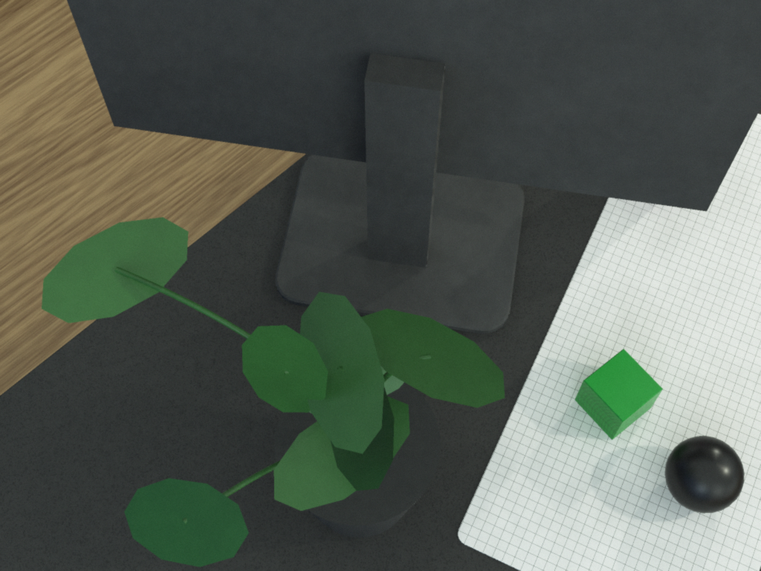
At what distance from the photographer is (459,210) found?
1043 millimetres

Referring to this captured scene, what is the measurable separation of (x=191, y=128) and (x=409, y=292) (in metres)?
0.247

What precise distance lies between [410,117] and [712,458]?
0.366 m

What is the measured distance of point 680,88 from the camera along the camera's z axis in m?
0.768

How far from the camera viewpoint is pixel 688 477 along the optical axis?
2.877 feet

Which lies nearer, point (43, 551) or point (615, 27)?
point (615, 27)

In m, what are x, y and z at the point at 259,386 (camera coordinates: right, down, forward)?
(-0.076, 0.063, 0.681)

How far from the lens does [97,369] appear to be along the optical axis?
98.0 cm

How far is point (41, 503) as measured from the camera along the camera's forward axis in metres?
0.924

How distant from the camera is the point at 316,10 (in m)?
0.760

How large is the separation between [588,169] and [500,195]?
0.184 metres

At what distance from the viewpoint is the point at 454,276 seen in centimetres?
101.1

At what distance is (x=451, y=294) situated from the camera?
1.003m

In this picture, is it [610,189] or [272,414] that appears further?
[272,414]

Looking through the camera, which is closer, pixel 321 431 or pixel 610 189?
pixel 321 431

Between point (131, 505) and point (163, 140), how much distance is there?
3.997 ft

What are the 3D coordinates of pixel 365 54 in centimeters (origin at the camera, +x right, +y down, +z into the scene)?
(-1.1, -16.9, 79.4)
